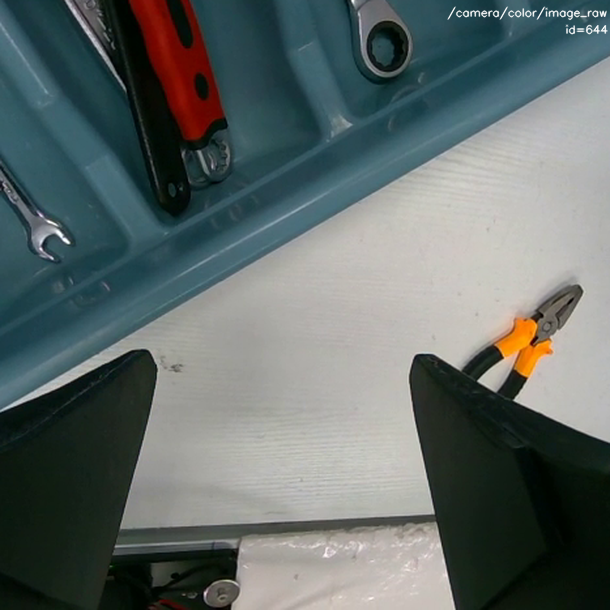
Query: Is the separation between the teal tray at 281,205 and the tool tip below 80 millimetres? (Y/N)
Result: N
